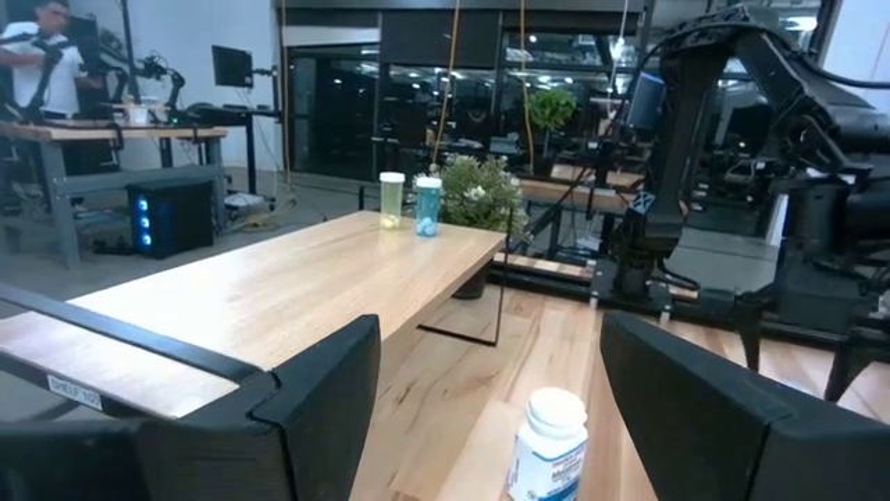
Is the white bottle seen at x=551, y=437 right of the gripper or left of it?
Right
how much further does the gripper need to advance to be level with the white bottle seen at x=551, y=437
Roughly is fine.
About 16 centimetres
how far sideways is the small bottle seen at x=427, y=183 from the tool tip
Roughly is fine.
Left: 3 centimetres
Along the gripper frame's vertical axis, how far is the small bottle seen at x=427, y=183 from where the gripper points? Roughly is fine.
Down: 4 centimetres
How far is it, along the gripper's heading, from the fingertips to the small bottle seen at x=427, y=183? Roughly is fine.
About 38 centimetres
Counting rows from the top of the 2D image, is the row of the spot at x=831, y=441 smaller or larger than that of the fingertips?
Larger
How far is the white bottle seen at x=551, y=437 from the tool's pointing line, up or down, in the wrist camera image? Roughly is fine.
Down: 17 centimetres
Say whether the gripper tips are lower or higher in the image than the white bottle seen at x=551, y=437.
Higher
